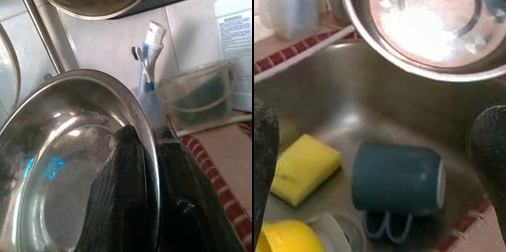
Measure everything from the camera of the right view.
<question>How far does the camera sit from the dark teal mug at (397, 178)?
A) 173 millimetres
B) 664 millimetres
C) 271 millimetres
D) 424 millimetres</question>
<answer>D</answer>
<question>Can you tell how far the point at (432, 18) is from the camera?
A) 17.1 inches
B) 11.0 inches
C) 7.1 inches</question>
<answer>B</answer>
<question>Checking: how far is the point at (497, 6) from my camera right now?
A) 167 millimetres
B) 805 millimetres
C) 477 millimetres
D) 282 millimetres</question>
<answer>D</answer>
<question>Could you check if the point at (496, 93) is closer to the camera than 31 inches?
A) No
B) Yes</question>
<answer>B</answer>
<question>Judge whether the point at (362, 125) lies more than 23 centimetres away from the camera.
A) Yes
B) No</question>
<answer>A</answer>
